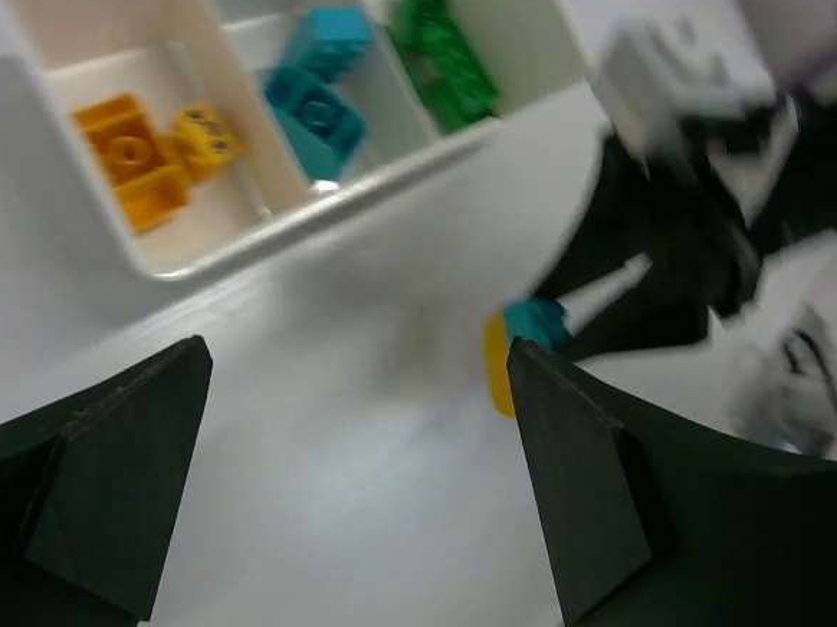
Operator: To find the white tray at pixel (173, 22) in a copy of this photo flipped top-to-bottom, should you look on the right or left?
Robot: left
Operator: Moving the white tray at pixel (173, 22) the greatest distance sideways to touch a side border, which border, right or left, would it touch?
Robot: right
